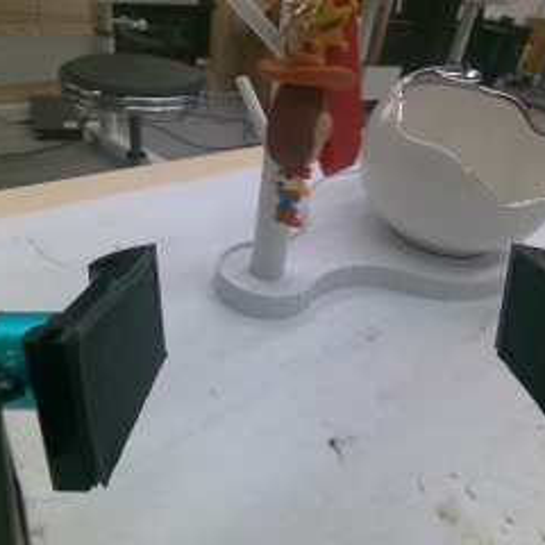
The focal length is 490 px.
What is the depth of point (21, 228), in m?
0.31
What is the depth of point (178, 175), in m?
0.43
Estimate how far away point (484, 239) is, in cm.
30.4
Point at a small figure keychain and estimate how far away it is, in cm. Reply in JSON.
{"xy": [309, 78], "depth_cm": 19.3}
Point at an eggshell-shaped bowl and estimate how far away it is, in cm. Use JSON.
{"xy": [464, 169], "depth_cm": 27.5}
